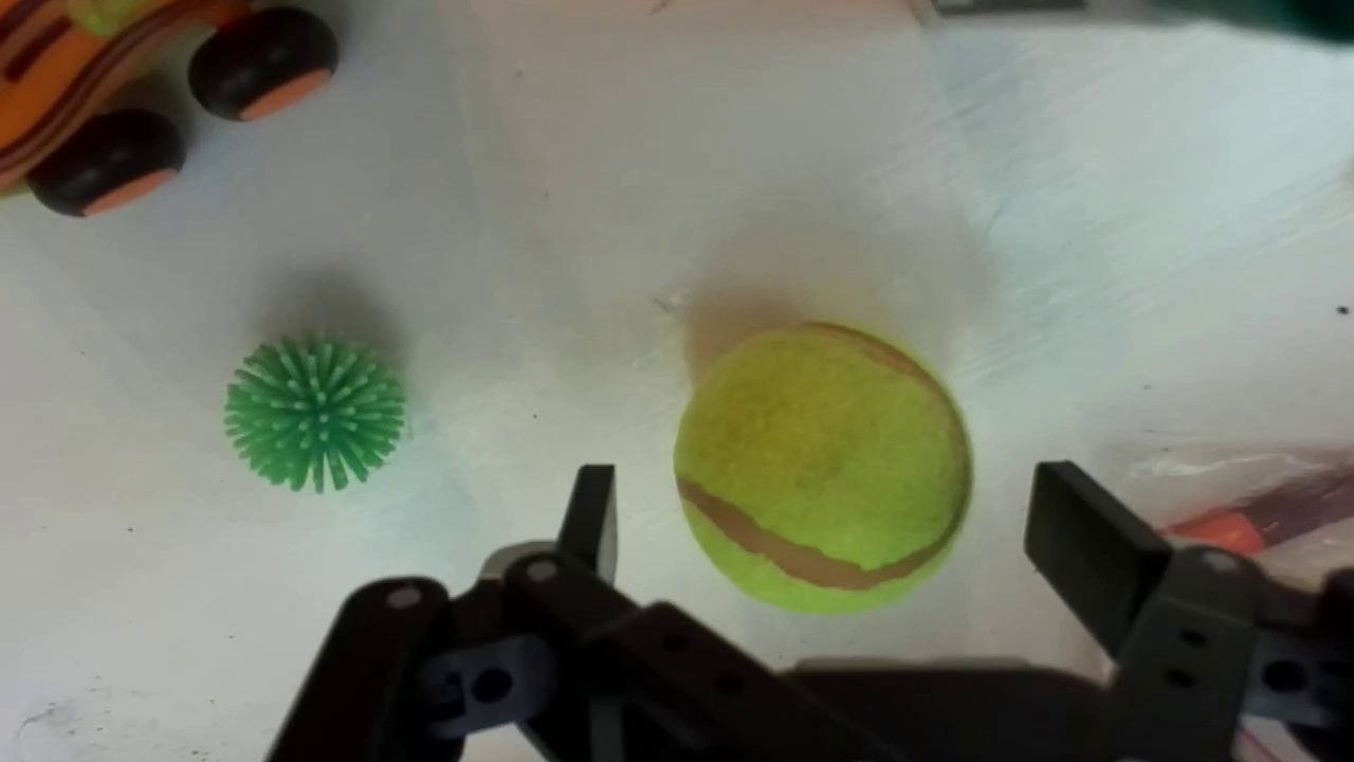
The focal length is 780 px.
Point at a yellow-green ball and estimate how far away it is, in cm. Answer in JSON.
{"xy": [820, 458], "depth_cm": 13.8}
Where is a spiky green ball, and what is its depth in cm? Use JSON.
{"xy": [312, 395], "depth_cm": 17.5}
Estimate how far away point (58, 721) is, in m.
0.260
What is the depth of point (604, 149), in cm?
17.0
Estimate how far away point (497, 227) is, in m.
0.179
